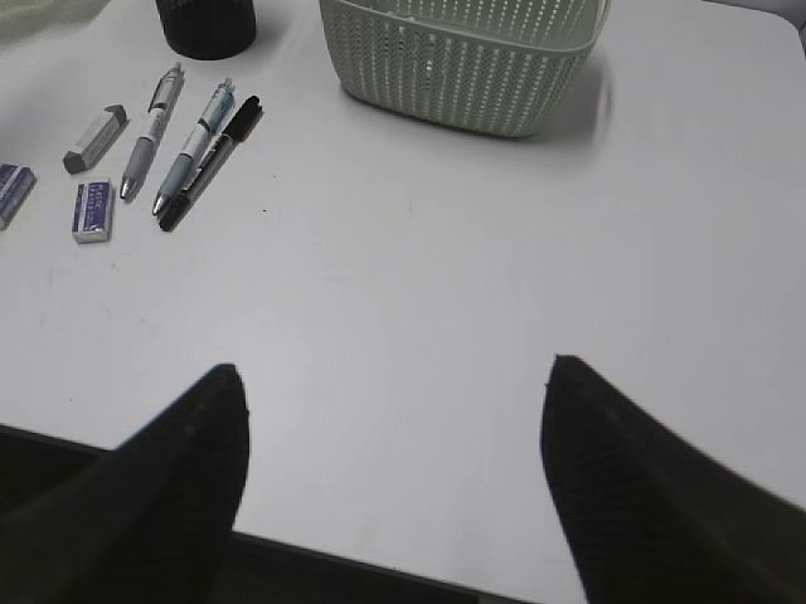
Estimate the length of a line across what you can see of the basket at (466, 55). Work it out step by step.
Physical size ≈ 18.3 cm
Edge pixels: (334, 69), (579, 69)
Size in the image = 579 − 334 = 245 px
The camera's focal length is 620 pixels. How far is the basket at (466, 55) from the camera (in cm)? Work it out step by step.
Depth = focal length × physical size ÷ size in the image = 620 × 18.3 ÷ 245 = 46.3 cm
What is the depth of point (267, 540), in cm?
31.2
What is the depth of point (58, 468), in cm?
32.3
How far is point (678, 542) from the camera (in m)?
0.07
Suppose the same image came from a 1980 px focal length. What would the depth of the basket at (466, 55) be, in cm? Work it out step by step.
Depth = focal length × physical size ÷ size in the image = 1980 × 18.3 ÷ 245 = 147.9 cm
